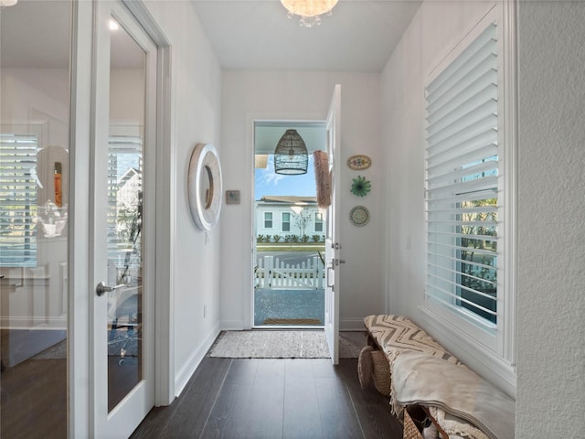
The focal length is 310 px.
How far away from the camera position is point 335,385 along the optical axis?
7.76 ft

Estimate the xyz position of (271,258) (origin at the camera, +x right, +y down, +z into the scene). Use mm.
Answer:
(-352, 636, 5148)

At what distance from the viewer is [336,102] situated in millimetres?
2691

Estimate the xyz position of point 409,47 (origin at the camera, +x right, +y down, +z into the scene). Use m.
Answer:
(1.01, -1.50, 2.73)

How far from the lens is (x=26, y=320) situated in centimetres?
104

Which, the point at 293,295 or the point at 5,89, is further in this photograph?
the point at 293,295

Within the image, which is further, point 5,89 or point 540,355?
point 5,89

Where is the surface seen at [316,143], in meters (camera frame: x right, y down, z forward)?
(0.38, -1.20, 4.95)

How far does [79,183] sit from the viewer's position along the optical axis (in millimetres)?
1284

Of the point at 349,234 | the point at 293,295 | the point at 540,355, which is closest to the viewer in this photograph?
the point at 540,355

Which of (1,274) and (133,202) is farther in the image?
(133,202)

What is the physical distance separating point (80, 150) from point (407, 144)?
2413 mm

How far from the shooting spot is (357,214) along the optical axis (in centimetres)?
354

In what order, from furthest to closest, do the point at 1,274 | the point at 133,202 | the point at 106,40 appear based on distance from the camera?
the point at 133,202, the point at 106,40, the point at 1,274

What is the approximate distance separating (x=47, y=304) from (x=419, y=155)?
96.9 inches

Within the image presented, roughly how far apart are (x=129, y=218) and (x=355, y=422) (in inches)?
71.1

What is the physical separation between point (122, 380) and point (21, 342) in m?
0.81

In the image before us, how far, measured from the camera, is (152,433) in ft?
5.82

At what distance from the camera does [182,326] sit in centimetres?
232

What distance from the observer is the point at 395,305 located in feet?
10.1

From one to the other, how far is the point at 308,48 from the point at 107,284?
276 cm

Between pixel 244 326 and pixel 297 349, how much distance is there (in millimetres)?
777

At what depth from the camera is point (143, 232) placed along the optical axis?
1919 millimetres
